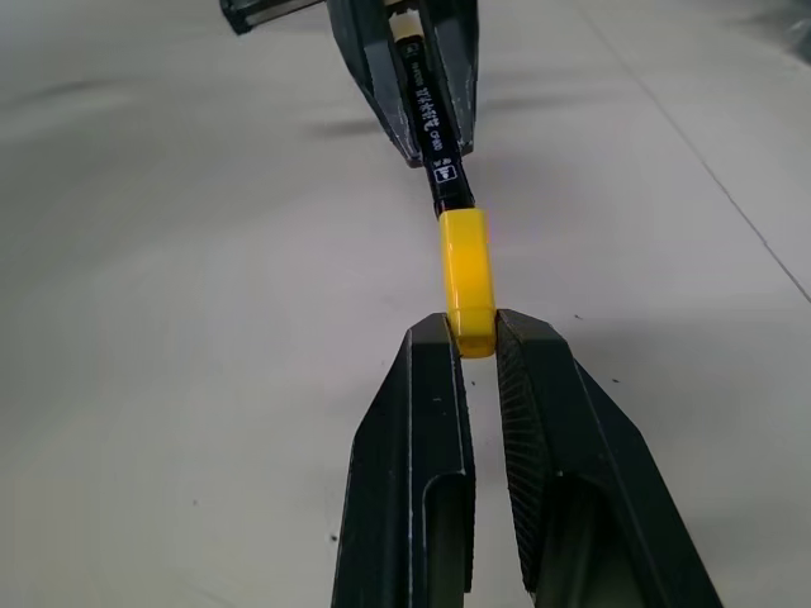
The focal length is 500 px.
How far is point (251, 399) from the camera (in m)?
0.18
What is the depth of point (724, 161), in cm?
29.3
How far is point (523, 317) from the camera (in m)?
0.09
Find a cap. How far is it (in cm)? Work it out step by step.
Pixel: (465, 280)
Edge pixels: (461, 210), (476, 357)
Size in the image = sqrt((476 - 461)^2 + (357 - 210)^2) = 148 px
Physical size: about 3.1 cm
Depth = focal length * physical size / size in the image = 500 * 3.1 / 148 = 10.5 cm
